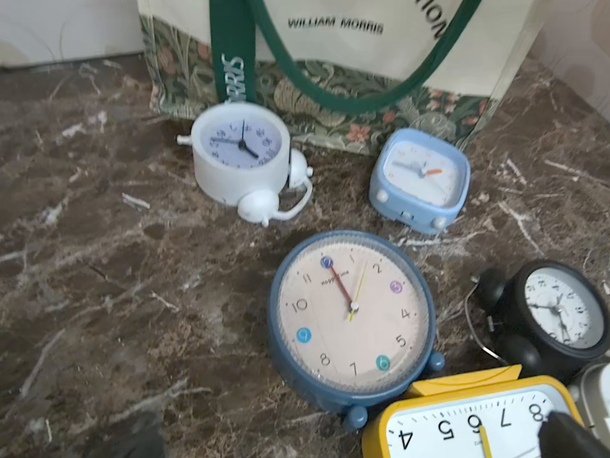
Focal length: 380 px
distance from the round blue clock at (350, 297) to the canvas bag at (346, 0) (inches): 8
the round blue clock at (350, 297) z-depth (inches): 11
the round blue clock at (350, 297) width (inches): 5
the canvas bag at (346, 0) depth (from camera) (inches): 11
